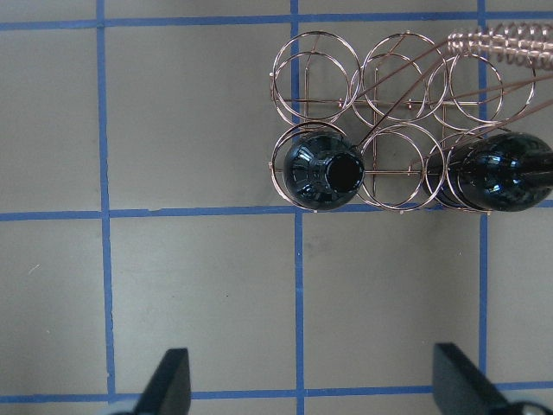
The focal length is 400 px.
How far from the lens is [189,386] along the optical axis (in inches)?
5.77

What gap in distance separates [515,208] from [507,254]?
0.644 feet

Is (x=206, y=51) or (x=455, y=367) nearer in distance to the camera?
(x=455, y=367)

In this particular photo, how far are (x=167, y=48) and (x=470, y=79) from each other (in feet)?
1.25

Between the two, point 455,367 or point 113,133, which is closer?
point 455,367

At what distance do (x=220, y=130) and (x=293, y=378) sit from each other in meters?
0.33

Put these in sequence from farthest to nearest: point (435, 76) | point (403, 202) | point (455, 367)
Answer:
point (435, 76) → point (403, 202) → point (455, 367)

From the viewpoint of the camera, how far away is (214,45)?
1.631 ft

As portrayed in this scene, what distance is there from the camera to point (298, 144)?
0.35m

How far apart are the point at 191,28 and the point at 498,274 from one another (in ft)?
1.64

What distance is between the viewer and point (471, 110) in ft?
1.65

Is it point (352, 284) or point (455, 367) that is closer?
point (455, 367)

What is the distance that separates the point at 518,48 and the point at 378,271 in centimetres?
36.5

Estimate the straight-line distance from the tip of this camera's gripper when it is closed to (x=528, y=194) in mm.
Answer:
267

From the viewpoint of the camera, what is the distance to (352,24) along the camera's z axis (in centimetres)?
49.9

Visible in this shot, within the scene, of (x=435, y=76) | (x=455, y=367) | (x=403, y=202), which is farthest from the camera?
(x=435, y=76)

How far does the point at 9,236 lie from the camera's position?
1.656 feet

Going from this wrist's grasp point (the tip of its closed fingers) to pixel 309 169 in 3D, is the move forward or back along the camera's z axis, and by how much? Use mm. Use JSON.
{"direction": "forward", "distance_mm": 164}

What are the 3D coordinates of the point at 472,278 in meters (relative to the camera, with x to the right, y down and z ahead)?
(0.245, 0.095, 0.512)

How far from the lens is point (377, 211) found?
0.51 meters

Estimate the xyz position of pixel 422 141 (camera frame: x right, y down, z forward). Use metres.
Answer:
(0.177, -0.080, 0.502)

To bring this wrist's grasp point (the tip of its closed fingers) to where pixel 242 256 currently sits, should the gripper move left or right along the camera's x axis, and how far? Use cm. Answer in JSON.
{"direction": "left", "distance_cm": 6.1}

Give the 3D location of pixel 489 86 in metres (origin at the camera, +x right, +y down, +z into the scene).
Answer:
(0.263, -0.149, 0.503)

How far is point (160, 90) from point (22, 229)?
24.8 cm

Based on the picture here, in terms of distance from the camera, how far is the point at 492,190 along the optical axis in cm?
34.5

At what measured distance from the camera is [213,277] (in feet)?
1.67

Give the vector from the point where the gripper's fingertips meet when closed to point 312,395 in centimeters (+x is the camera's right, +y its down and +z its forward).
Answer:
(2.9, 18.7, 35.8)
